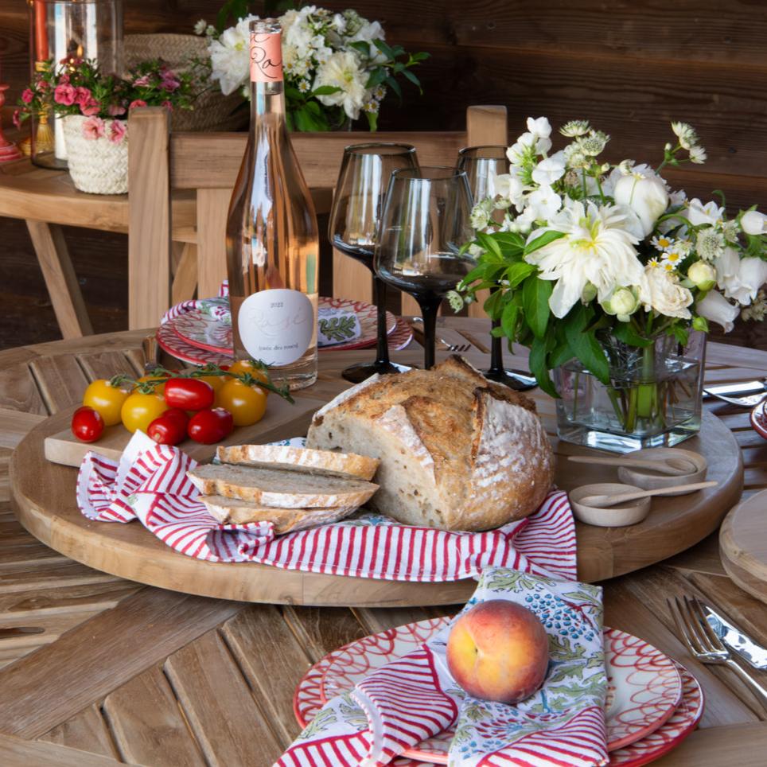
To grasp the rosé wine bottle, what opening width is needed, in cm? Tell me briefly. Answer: I'd put it at 8 cm.
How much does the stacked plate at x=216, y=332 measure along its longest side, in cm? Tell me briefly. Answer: It's 24 cm long.
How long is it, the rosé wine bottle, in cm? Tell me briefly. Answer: It's 33 cm long.
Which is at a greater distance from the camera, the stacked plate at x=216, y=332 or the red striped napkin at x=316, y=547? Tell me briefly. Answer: Farther: the stacked plate
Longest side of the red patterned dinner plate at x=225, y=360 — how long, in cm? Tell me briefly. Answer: It comes to about 24 cm.
